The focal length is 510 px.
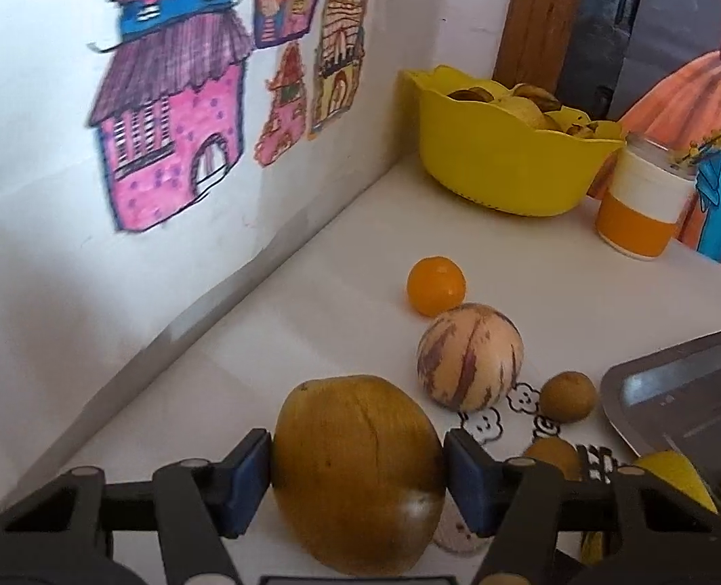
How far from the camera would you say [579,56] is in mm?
657

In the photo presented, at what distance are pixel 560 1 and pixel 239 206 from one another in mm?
462

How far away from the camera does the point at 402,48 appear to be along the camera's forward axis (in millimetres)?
391

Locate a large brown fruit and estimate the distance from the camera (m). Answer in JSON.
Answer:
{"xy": [360, 470], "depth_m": 0.117}

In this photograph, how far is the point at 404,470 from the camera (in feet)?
0.389

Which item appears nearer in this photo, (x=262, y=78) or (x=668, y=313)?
(x=262, y=78)

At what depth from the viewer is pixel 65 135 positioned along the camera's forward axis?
116mm

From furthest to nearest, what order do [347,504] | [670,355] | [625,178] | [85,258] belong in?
1. [625,178]
2. [670,355]
3. [85,258]
4. [347,504]

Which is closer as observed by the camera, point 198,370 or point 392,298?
point 198,370

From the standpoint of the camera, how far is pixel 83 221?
133 mm

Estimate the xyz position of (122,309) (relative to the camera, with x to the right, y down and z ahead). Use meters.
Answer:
(-0.080, 0.005, 0.157)

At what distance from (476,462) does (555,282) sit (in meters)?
0.274

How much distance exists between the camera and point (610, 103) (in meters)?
0.676

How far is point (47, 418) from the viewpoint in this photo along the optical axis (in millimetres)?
131

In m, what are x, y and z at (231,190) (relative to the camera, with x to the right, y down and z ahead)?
(-0.054, -0.043, 0.202)

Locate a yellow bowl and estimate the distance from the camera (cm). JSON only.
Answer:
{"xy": [509, 162], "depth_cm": 38.3}

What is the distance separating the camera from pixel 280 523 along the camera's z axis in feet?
0.514

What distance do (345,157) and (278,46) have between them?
151mm

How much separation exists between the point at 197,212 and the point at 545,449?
6.50 inches
